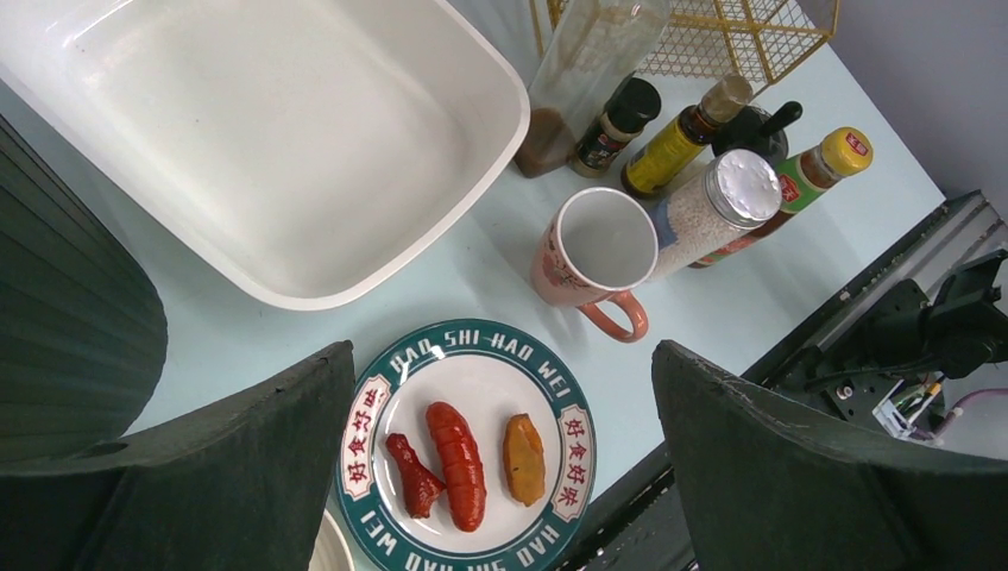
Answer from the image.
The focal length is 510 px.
**Question:** Give the red sausage's coordinates in the camera frame, in millimetres, with axes x right, y down, z forward.
**Answer:** -37, 129, 369

